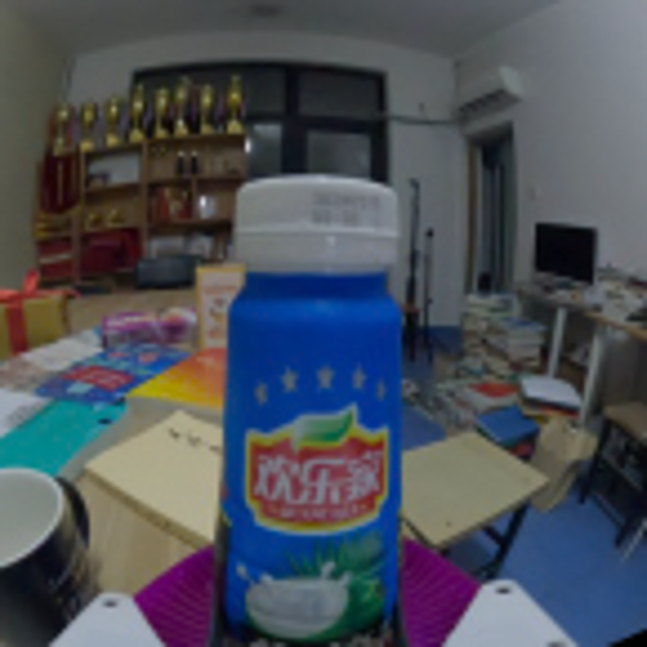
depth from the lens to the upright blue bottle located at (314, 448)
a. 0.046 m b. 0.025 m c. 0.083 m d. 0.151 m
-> c. 0.083 m
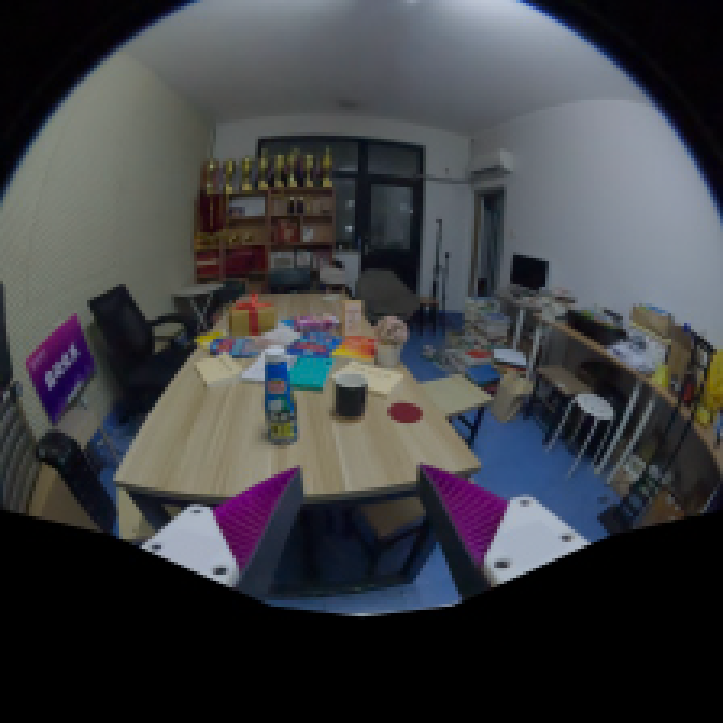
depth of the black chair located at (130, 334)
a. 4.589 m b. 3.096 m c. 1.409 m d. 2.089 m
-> c. 1.409 m
